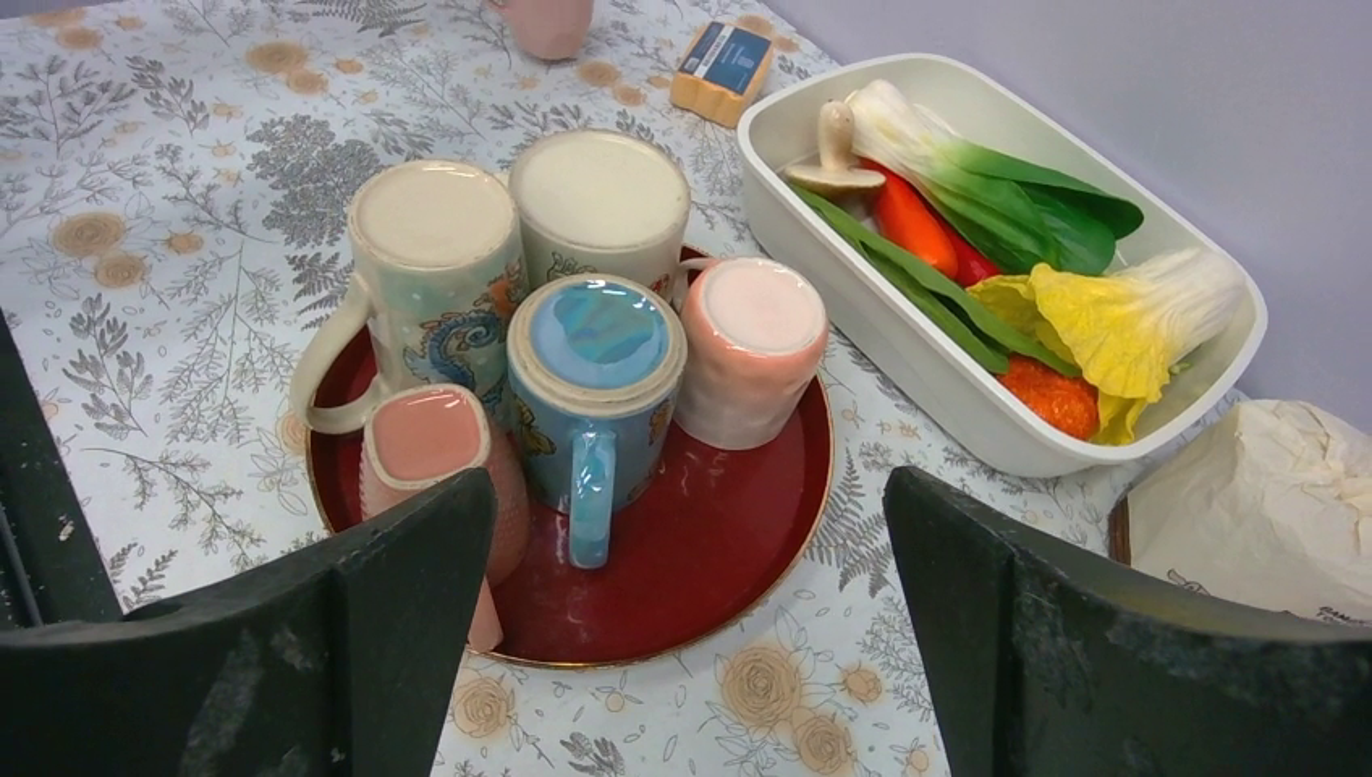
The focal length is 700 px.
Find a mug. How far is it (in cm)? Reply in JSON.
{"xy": [597, 339], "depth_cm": 32.9}
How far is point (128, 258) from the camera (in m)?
0.443
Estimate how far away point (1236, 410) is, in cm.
38.5
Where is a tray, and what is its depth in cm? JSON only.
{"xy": [712, 533], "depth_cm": 40.6}
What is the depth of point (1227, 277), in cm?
47.8
